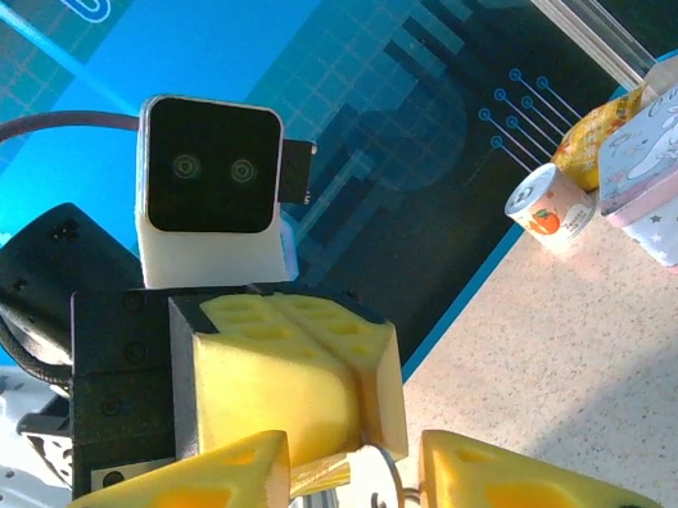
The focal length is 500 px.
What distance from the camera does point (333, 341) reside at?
0.11 meters

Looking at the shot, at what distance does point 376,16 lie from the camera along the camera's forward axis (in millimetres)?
710

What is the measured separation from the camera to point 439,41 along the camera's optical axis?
0.72m

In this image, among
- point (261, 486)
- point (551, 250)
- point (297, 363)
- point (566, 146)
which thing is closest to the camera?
point (261, 486)

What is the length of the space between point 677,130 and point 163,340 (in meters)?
0.38

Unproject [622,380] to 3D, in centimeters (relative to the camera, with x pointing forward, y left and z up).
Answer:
(35.1, -20.2, -9.0)

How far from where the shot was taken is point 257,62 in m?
0.70

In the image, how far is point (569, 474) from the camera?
0.233 feet

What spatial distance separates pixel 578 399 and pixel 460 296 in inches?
14.44

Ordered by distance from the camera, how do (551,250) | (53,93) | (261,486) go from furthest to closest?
(53,93)
(551,250)
(261,486)

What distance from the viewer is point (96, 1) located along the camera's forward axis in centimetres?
66.5

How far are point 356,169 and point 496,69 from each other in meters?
0.25

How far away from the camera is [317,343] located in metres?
0.11

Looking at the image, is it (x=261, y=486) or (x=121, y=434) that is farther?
(x=121, y=434)

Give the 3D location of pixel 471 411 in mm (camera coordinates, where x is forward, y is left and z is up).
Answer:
(488, -131, -155)

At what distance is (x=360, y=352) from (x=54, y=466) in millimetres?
255

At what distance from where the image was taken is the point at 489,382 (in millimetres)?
495

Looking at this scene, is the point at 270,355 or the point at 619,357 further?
the point at 619,357

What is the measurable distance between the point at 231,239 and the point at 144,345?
0.145 feet

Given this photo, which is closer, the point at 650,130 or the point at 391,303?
the point at 650,130

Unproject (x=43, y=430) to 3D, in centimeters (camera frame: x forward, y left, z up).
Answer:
(26.7, 15.9, -9.5)

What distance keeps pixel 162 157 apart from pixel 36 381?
0.763 feet

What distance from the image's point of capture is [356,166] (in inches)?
28.35
